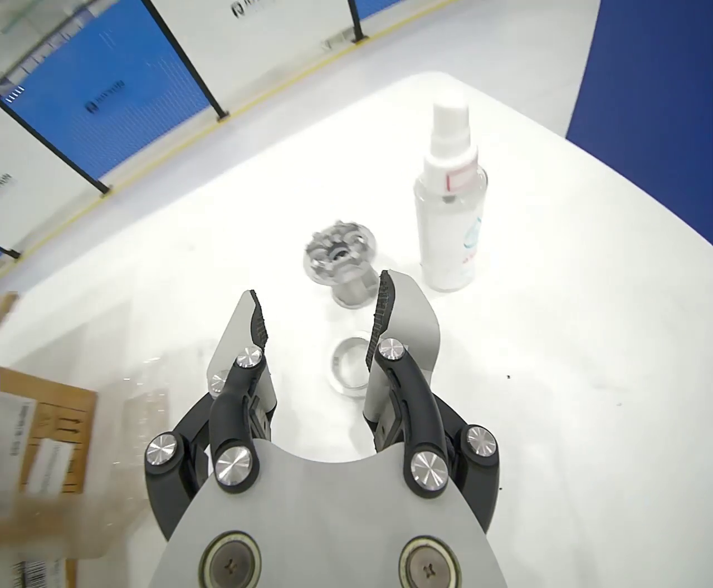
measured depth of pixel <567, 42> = 1347 millimeters
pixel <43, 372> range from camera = 344 millimeters
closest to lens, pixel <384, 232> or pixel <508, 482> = pixel <508, 482>
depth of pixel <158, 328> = 305 millimeters
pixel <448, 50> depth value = 1687 millimeters
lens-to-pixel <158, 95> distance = 2120 millimeters
